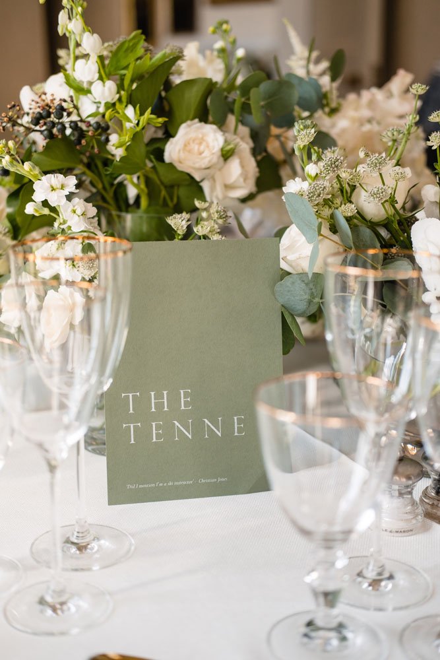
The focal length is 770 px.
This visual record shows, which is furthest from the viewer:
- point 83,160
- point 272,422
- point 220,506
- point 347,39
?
point 347,39

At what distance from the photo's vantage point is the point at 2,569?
742 mm

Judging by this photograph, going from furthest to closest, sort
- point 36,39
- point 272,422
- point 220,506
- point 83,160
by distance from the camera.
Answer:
point 36,39 → point 83,160 → point 220,506 → point 272,422

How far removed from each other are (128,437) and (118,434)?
0.04ft

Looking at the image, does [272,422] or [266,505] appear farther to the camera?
[266,505]

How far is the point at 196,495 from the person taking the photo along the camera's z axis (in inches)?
35.3

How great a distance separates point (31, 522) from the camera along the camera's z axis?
0.84 meters

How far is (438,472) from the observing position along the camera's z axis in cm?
86

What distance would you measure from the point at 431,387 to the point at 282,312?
1.03 ft

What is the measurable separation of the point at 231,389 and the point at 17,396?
12.1 inches

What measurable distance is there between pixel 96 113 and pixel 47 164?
0.09 m

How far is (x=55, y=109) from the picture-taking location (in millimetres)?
982

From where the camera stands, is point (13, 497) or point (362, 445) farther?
point (13, 497)

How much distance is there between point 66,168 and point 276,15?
14.1 ft

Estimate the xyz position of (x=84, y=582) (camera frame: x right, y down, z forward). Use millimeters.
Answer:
(-128, 237, 722)

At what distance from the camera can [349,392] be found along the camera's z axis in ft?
2.21

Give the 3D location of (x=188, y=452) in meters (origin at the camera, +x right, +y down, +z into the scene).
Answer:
(-0.04, 0.14, 0.89)

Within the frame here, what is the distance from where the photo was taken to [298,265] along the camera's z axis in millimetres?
905

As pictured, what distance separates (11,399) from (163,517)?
279mm

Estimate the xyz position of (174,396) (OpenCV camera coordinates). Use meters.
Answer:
(-0.05, 0.08, 0.88)

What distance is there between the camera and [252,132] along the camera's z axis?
4.01 feet

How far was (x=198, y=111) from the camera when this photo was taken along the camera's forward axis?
1097 mm

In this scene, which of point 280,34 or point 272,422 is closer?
point 272,422
